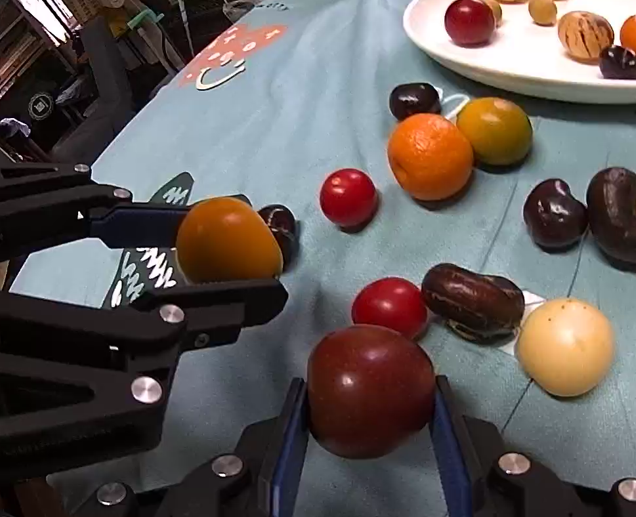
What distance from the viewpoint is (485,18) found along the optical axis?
243 millimetres

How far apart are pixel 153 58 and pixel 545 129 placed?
9.505 feet

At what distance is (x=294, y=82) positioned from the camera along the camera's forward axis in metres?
0.338

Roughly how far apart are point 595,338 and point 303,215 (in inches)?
6.82

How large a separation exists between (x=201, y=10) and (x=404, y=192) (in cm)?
168.1

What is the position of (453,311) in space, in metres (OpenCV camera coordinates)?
(0.051, 0.020, 0.144)

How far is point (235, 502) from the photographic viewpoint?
7.0cm

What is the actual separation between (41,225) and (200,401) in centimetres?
12.4

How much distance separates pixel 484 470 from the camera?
2.81 inches

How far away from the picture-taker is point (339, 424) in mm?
98

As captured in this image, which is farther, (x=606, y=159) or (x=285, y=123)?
(x=285, y=123)

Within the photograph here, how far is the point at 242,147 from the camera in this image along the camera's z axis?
0.310 meters

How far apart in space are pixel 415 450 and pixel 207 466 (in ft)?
0.321

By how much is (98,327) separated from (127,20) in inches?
98.24

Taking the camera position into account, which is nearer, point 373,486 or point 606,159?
point 373,486

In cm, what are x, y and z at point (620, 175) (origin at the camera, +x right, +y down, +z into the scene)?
(13.1, -4.0, 13.8)

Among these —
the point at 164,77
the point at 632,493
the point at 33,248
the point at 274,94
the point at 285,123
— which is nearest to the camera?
the point at 632,493

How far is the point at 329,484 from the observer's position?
0.151m

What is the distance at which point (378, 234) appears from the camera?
21.2 centimetres

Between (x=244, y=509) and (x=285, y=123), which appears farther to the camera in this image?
(x=285, y=123)

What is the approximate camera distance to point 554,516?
52mm

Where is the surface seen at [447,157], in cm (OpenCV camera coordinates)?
(6.1, -4.9, 18.2)

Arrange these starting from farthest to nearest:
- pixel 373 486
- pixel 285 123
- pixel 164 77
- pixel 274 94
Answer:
pixel 164 77, pixel 274 94, pixel 285 123, pixel 373 486
